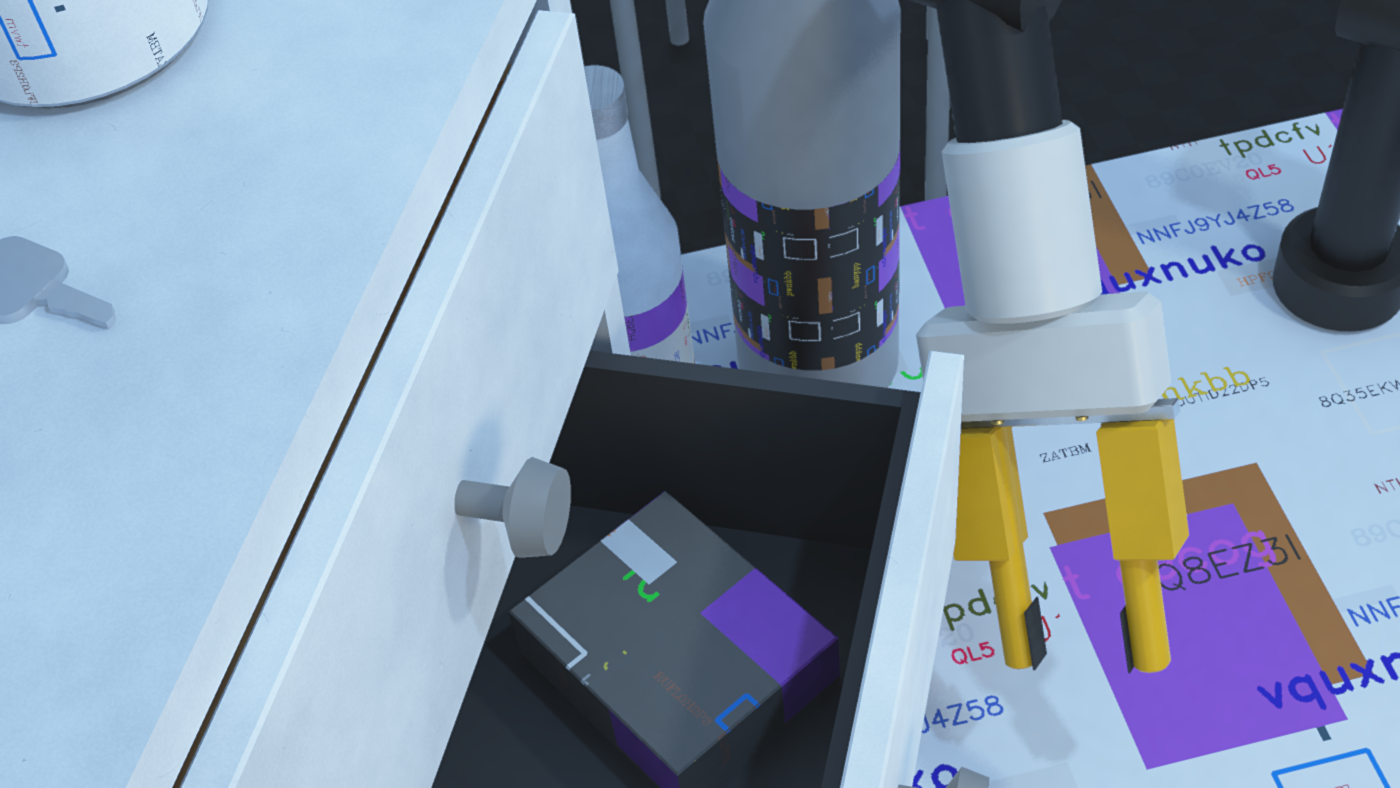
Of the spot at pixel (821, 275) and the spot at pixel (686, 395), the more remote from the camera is the spot at pixel (821, 275).
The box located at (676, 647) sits 25.1 inches from the camera.
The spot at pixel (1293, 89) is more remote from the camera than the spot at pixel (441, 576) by 77.7 inches.
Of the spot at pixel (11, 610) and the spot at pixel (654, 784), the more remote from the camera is the spot at pixel (654, 784).
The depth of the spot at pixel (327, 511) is 16.4 inches.
